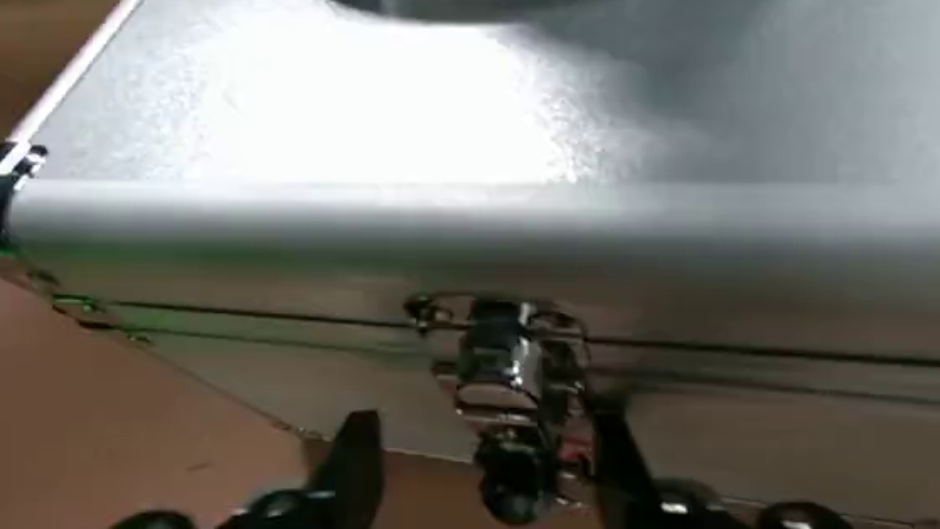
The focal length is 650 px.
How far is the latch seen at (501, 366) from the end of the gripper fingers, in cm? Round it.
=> 5
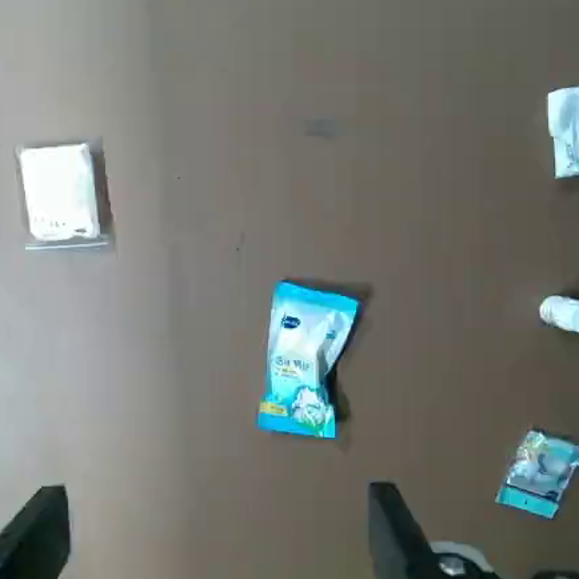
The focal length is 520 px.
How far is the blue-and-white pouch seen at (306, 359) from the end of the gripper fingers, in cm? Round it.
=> 44
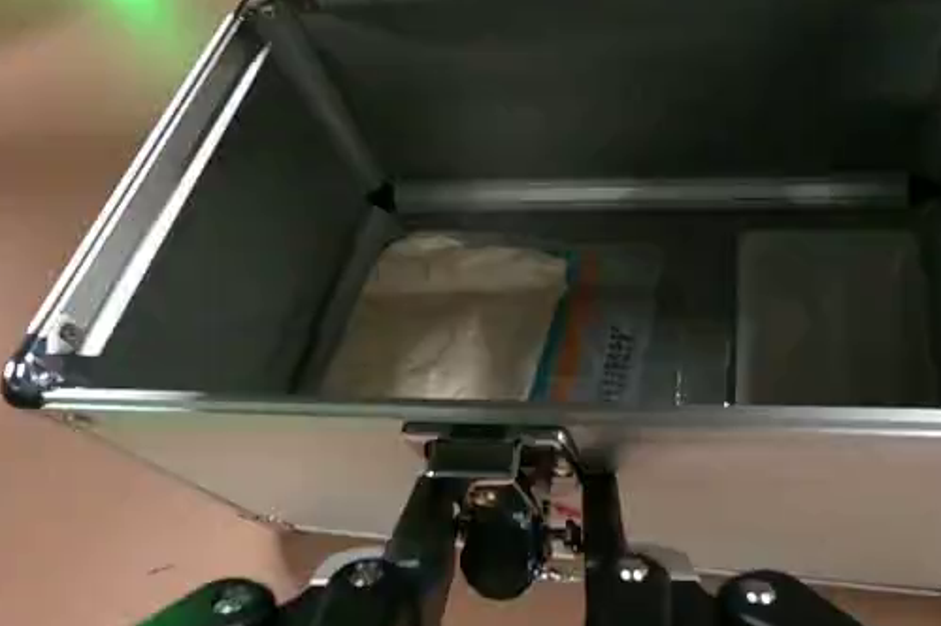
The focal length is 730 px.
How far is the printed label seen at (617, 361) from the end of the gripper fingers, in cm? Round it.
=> 12
